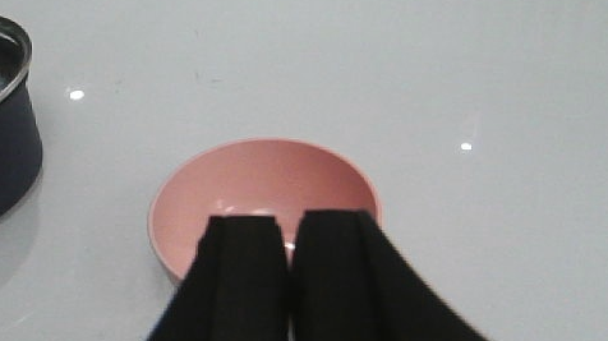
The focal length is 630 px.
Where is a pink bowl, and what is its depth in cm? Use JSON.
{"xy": [280, 179], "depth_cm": 42.3}
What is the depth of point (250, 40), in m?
0.673
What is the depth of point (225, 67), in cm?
62.4
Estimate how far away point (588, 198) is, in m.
0.454
